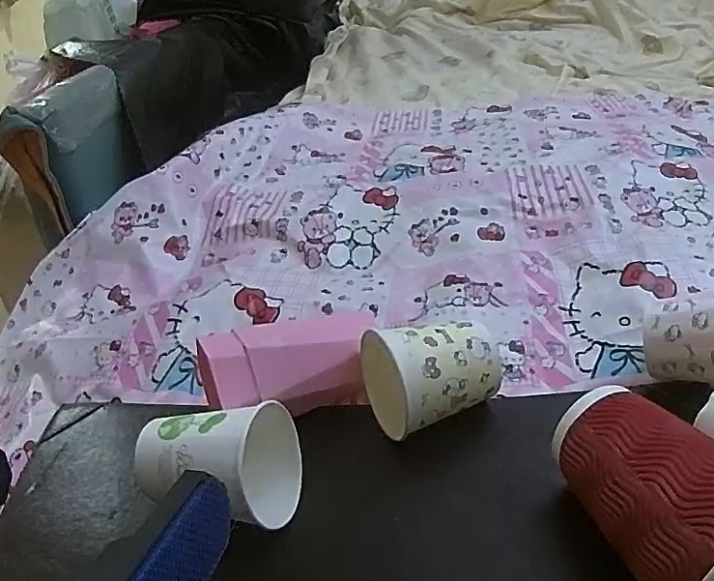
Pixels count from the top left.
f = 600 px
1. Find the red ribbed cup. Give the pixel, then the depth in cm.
(647, 514), 21.6 cm
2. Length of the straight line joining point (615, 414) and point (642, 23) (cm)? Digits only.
118.9
